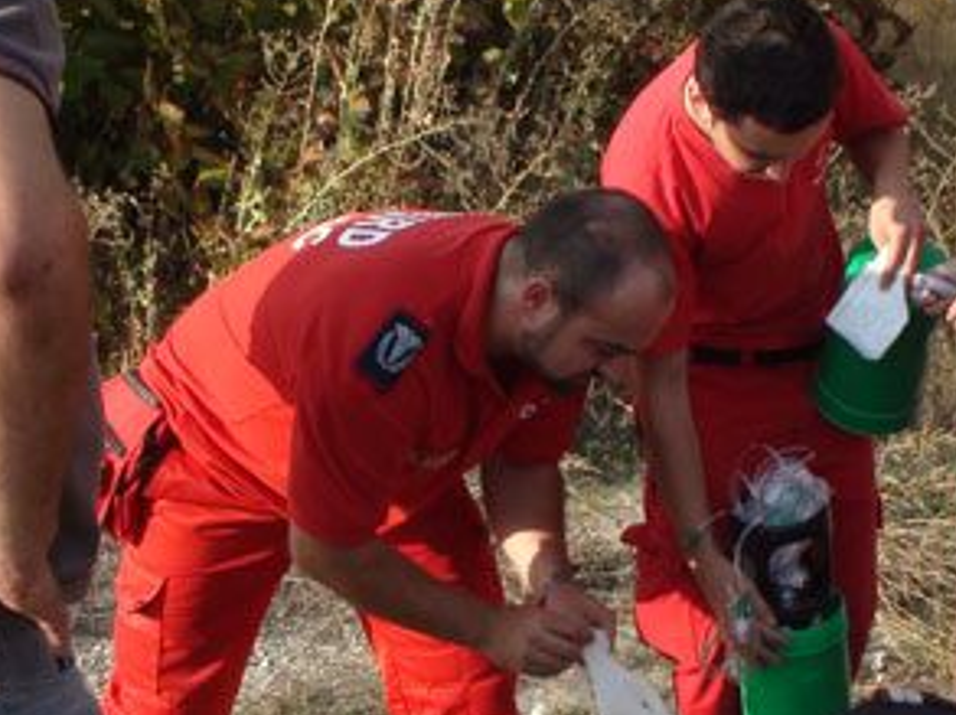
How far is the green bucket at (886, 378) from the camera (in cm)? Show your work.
Edge pixels: (928, 240), (895, 434)
Real size ≈ 39.2 cm
Size in pixels = √((928 − 895)² + (434 − 240)²) = 197 px
Focal length ≈ 1650 px
Distance = focal length × real size / size in pixels = 1650 × 39.2 / 197 = 328.3 cm
